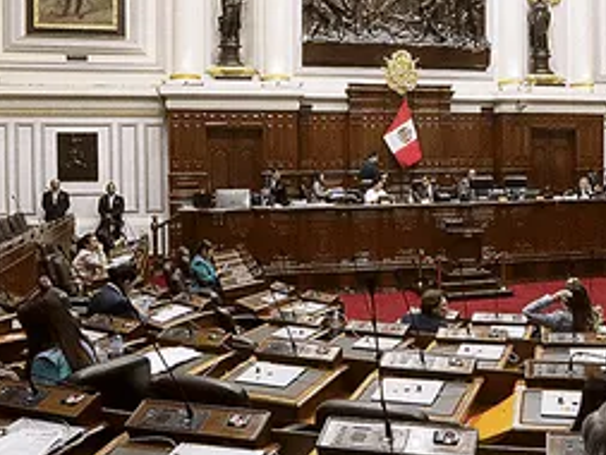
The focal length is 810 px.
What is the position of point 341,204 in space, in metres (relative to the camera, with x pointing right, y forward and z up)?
(0.61, 12.40, 0.35)

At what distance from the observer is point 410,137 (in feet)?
48.5

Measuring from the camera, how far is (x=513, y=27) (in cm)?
1574

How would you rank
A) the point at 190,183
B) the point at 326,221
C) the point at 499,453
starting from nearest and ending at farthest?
the point at 499,453 < the point at 326,221 < the point at 190,183

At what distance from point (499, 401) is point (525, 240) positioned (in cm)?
884

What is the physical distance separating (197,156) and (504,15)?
666cm

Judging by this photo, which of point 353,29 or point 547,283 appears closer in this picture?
point 547,283

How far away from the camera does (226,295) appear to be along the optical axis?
814cm

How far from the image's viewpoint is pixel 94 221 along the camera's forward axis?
1500 cm

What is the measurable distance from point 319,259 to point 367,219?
94 centimetres

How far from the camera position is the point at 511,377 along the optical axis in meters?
4.32

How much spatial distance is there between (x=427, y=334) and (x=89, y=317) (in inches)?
92.9

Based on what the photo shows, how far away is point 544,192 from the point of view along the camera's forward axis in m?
14.7

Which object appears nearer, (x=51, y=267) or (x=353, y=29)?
(x=51, y=267)

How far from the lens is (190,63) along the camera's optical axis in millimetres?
14779

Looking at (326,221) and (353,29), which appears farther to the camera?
(353,29)

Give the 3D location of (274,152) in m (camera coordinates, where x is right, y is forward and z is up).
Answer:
(-0.47, 14.73, 1.37)

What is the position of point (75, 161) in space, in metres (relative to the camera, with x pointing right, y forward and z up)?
(-3.91, 14.94, 1.19)

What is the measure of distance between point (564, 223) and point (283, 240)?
4564mm

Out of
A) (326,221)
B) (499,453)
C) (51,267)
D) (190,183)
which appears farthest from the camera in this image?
(190,183)

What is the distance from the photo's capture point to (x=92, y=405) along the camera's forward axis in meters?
3.43

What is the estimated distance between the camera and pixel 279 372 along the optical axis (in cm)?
437

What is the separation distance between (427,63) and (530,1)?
263 cm
